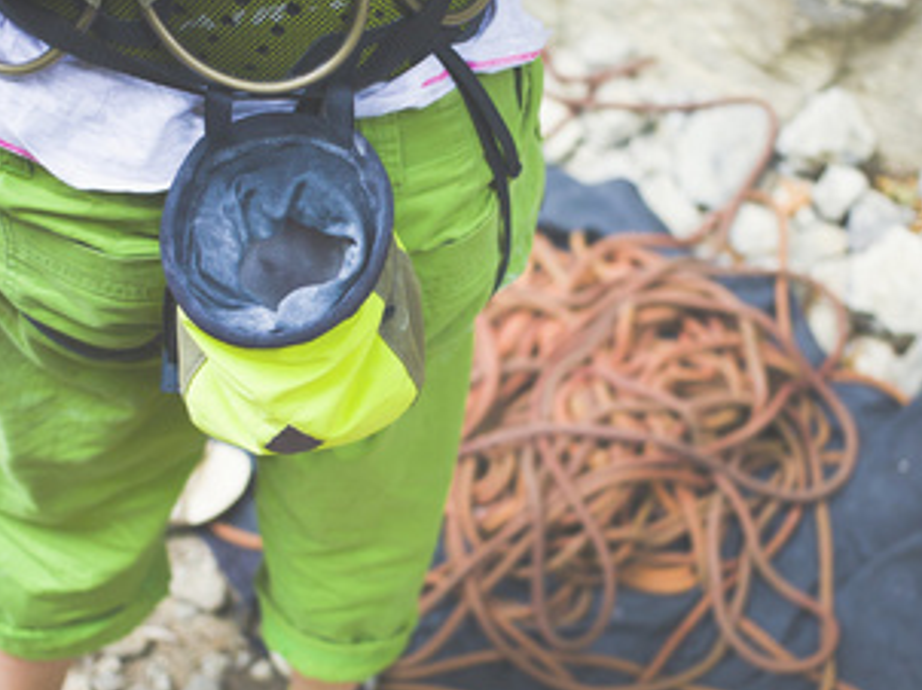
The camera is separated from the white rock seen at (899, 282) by 199 centimeters.
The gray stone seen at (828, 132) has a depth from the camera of 209 centimeters.
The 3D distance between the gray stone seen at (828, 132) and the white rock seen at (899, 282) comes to 21 centimeters.
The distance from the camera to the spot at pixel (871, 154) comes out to 210 centimeters.
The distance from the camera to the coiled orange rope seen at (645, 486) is 189 centimeters.
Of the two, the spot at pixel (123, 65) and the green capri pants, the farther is the green capri pants.
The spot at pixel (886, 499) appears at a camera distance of 187 centimeters.
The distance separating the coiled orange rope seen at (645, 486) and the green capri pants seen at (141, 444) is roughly 74 centimeters.
